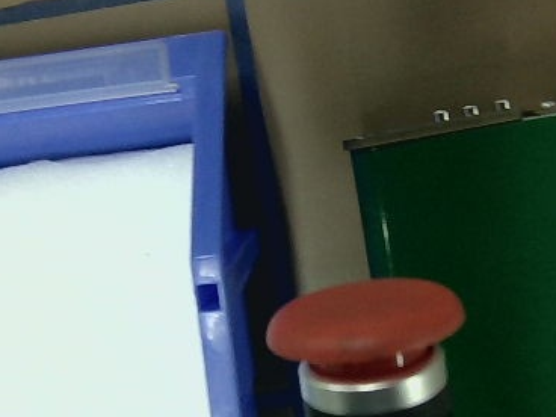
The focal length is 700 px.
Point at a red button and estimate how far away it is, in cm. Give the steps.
Pixel: (369, 330)
Edge pixels: (270, 345), (464, 315)
Apparent size = √((464 - 270)² + (345 - 315)²) = 196 px
Physical size ≈ 4.4 cm
Distance from the camera = focal length × physical size / apparent size = 700 × 4.4 / 196 = 15.7 cm
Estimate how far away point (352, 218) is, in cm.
38.7
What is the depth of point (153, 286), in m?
0.371
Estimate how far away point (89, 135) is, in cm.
35.0
